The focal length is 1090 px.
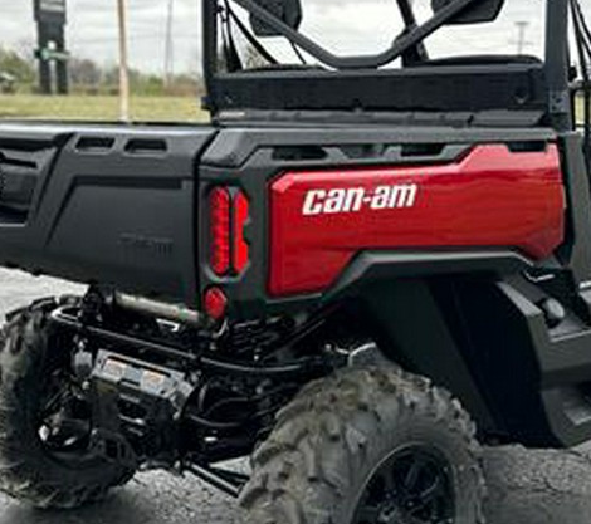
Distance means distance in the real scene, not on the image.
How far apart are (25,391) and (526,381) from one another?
175cm

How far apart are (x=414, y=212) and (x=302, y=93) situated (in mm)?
1451

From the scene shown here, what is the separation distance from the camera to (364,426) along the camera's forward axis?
2922 mm

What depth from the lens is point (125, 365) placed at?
3372 mm

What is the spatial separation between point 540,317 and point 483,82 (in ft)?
2.70

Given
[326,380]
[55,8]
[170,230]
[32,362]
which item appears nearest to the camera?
[170,230]

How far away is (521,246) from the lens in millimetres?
3149

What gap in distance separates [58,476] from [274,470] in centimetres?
138

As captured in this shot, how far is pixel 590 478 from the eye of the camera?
4370 mm

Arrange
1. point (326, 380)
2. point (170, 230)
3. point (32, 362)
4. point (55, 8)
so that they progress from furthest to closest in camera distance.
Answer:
point (55, 8)
point (32, 362)
point (326, 380)
point (170, 230)

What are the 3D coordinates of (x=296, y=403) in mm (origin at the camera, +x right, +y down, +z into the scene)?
(3, 389, 3011)

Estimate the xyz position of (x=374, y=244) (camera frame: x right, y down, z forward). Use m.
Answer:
(0.20, -0.04, 2.75)

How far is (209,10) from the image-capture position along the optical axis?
4322mm

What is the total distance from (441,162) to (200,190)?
2.31ft

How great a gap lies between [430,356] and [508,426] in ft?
1.29

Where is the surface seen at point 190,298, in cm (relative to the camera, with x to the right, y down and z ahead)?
(-25, 9, 261)

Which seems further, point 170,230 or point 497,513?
point 497,513

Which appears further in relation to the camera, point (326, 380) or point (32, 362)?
point (32, 362)

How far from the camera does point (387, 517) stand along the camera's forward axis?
10.2 feet

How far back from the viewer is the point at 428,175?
283cm

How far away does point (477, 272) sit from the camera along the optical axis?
3.05 m

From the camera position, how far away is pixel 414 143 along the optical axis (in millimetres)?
2847

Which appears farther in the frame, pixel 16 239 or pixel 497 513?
pixel 497 513
